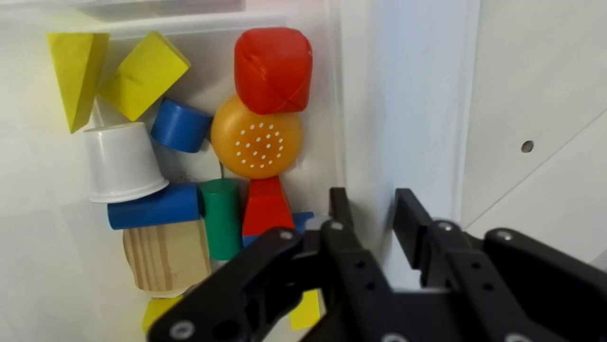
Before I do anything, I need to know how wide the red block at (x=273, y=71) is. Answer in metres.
0.050 m

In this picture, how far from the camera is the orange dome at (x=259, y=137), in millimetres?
257 mm

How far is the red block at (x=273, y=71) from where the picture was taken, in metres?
0.210 m

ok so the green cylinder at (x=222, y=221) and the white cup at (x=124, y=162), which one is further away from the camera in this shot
the green cylinder

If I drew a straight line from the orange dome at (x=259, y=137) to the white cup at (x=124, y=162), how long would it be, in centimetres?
9.1 cm

